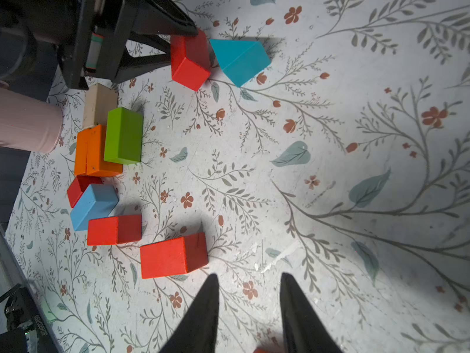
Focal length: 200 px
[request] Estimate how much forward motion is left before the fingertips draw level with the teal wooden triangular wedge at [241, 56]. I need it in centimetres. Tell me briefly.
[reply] Approx. 13.4 cm.
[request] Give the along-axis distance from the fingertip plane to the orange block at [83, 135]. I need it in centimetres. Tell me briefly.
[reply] 20.3 cm in the pointing direction.
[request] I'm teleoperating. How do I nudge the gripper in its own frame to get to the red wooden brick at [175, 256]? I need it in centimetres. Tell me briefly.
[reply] Shift 6.8 cm left, 5.2 cm down and 6.3 cm forward.
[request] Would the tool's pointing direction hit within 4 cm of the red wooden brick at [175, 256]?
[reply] No
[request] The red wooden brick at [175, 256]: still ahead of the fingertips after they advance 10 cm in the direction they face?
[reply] No
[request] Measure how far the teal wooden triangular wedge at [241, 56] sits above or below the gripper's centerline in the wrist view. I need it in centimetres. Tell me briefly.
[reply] Moving 9.5 cm up aligns it.
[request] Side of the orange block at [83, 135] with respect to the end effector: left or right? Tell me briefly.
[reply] Hmm, left.
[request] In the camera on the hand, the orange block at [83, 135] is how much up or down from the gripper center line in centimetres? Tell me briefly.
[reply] Around 0.9 cm up, I think.
